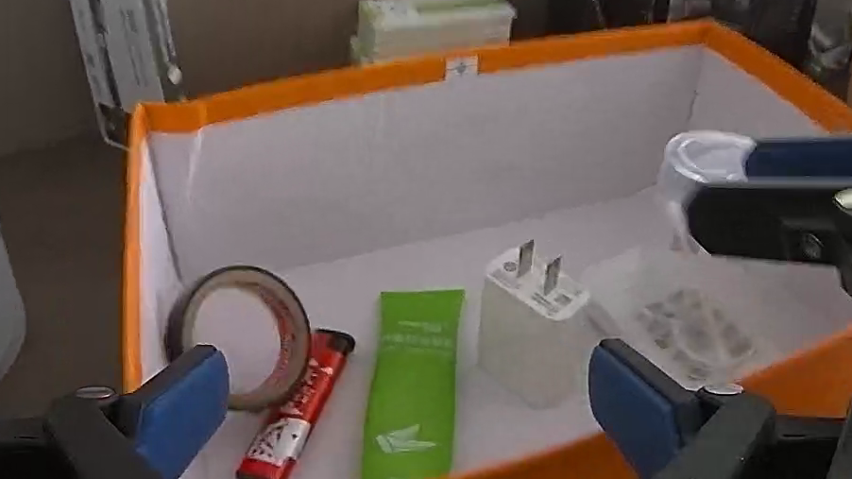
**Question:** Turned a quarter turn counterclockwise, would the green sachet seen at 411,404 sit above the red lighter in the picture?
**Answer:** yes

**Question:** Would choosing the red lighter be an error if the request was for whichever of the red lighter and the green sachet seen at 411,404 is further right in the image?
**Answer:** yes

